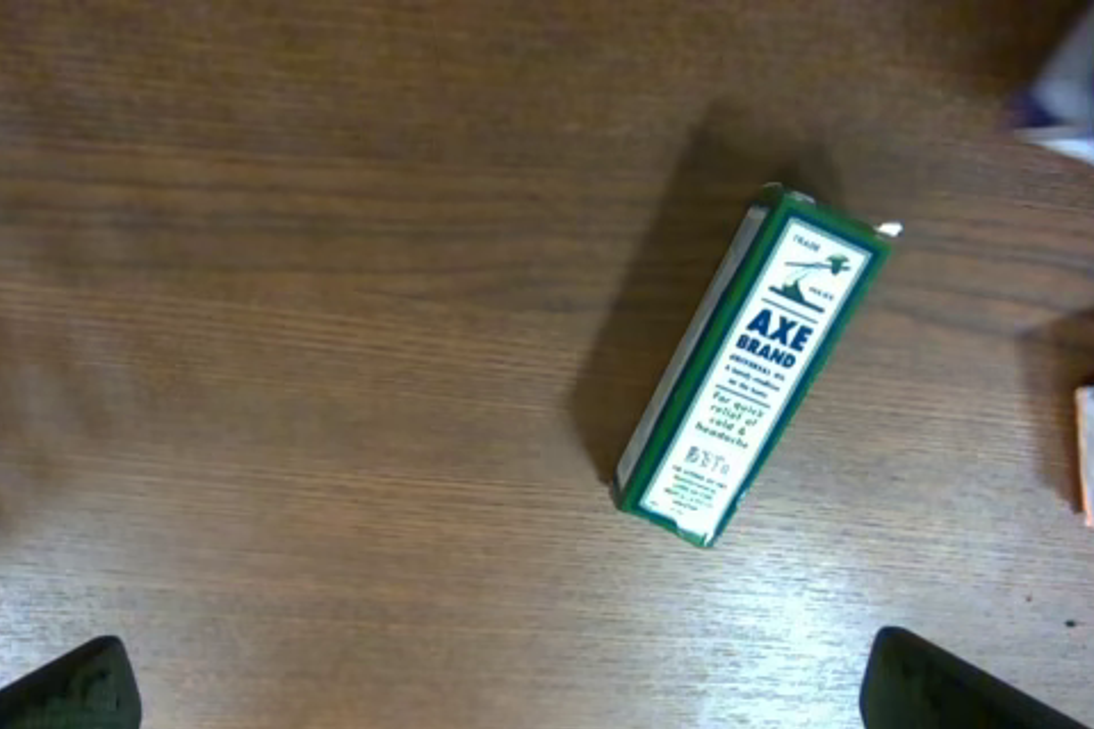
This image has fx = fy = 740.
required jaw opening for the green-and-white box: 1.3 in
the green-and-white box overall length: 3.5 in
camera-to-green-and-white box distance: 7.1 in
